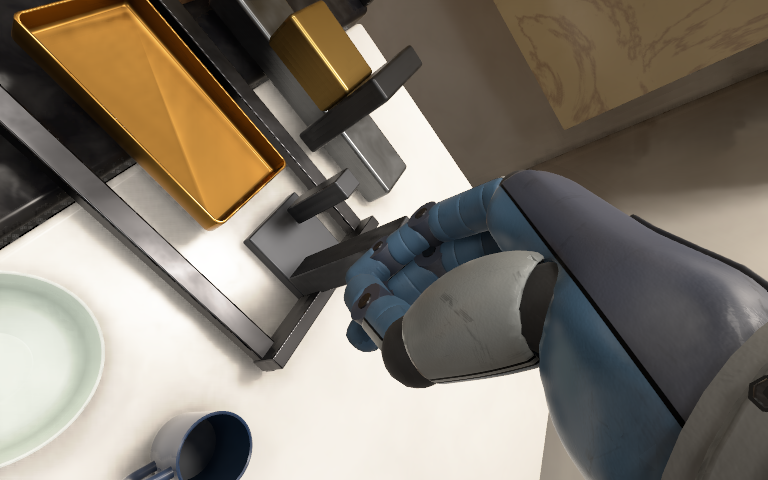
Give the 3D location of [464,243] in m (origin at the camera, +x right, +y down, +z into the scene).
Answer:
(0.027, 0.001, 0.139)

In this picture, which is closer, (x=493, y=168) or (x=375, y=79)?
(x=375, y=79)

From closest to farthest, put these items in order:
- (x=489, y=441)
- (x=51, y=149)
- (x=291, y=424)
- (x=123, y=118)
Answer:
1. (x=51, y=149)
2. (x=123, y=118)
3. (x=291, y=424)
4. (x=489, y=441)

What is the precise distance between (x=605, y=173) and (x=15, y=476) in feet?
7.400

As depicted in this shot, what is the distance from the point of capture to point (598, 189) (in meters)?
1.959

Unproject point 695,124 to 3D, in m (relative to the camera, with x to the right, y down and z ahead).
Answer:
(1.428, -0.529, 1.873)

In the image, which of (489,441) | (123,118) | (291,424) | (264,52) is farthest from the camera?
(489,441)

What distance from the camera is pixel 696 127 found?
185.1cm

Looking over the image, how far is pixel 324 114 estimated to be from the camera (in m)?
0.657

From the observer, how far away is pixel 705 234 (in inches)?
54.23

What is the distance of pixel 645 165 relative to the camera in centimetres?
187.3

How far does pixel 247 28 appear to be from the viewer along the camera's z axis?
0.641 metres

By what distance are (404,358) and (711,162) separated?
6.646 ft

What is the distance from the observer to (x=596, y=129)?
2.303 metres

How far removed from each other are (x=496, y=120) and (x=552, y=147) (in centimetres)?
37.3

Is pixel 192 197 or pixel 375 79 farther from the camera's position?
pixel 375 79

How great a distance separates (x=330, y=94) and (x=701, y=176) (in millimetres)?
1625

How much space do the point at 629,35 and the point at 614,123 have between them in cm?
74.0

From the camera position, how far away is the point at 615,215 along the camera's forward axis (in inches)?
3.31

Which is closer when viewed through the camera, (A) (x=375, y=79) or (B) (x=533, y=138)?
(A) (x=375, y=79)

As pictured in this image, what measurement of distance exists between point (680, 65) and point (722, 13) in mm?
194

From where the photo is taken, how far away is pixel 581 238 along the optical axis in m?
0.078

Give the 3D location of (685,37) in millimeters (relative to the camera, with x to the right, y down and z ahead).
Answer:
(1128, -758, 1529)
